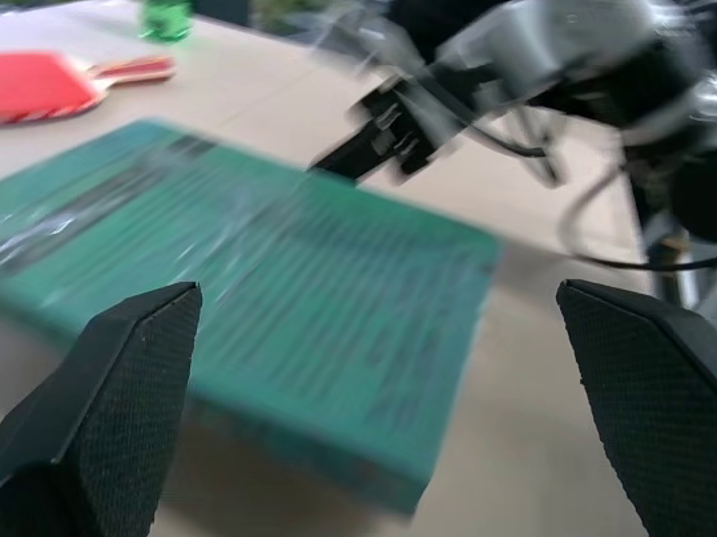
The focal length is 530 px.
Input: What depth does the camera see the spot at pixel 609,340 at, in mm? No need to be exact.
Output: 88
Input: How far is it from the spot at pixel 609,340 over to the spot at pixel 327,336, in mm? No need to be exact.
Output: 131
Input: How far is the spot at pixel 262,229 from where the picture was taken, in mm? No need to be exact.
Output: 259
